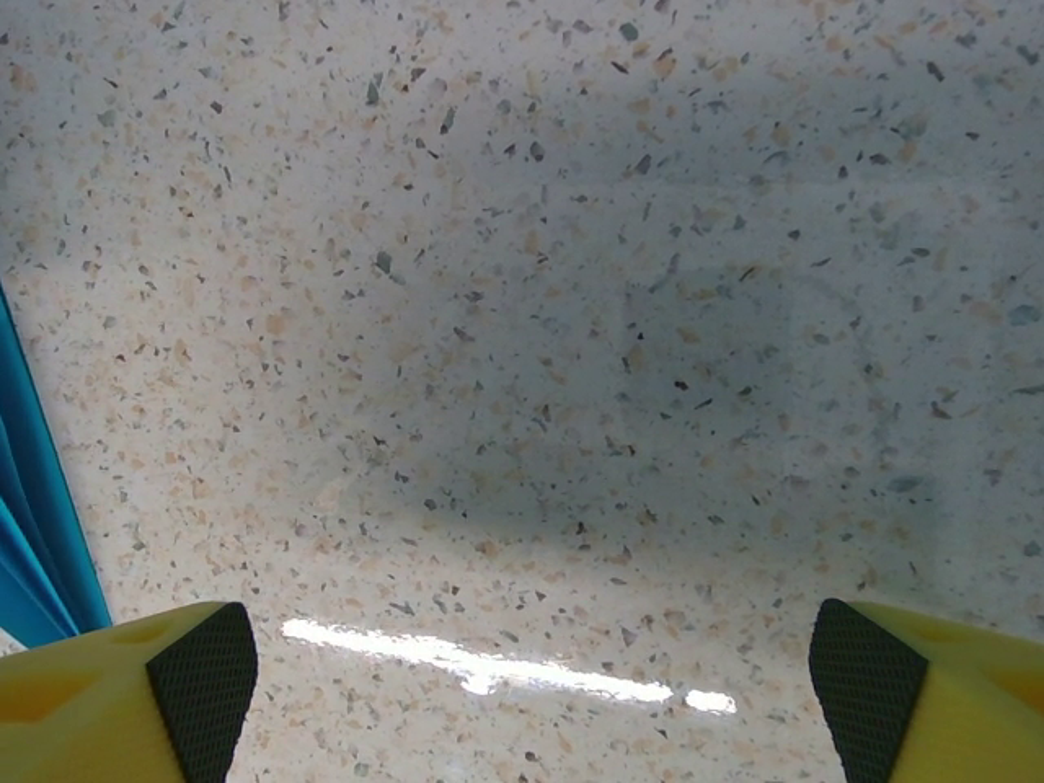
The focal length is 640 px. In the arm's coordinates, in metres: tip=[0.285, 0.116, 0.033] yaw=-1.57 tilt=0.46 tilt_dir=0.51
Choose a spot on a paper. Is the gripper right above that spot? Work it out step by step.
Paper: at (30, 524)
Going straight down, the gripper lands at: (567, 575)
Gap right in the picture ≈ -0.126 m
Gap up in the picture ≈ 0.004 m
Picture right, in the arm's axes = (cos(yaw), sin(yaw)) = (cos(-1.57), sin(-1.57)) = (0.001, -1.000)
Picture up, in the arm's axes = (-sin(yaw), cos(yaw)) = (1.000, 0.001)
Move = gap right × picture right + gap up × picture up = -0.126 × (0.001, -1.000) + 0.004 × (1.000, 0.001) = (0.004, 0.126) m
Target = tip + move = (0.285, 0.116) + (0.004, 0.126) = (0.289, 0.242) m
Distance to move = √(0.004² + 0.126²) = 0.126 m
Lined up (within 0.02 m)? 0.126 ≥ 0.02, so no
